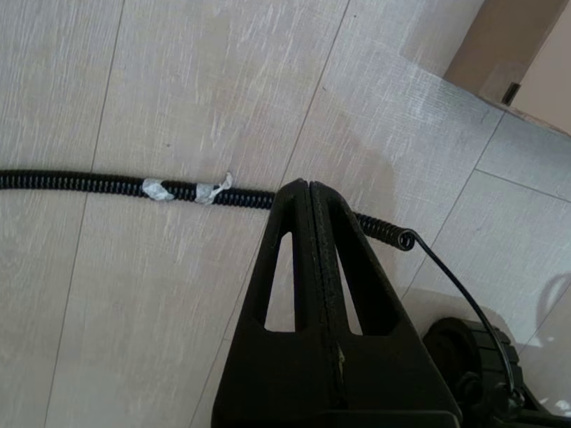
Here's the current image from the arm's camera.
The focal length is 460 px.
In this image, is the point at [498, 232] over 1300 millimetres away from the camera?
no
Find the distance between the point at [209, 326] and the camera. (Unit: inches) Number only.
23.2
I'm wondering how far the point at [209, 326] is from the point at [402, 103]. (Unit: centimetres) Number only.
36.0
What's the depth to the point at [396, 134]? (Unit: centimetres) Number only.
49.7
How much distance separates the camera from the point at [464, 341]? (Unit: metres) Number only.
0.525
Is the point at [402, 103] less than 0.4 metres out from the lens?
no
